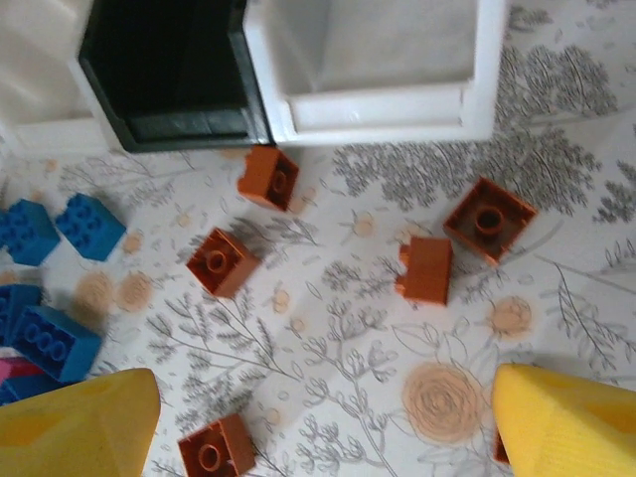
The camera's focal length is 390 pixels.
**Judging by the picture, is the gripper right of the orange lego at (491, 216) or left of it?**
Left

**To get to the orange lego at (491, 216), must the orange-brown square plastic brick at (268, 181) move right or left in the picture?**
Right

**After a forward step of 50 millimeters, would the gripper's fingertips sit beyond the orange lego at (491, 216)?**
No

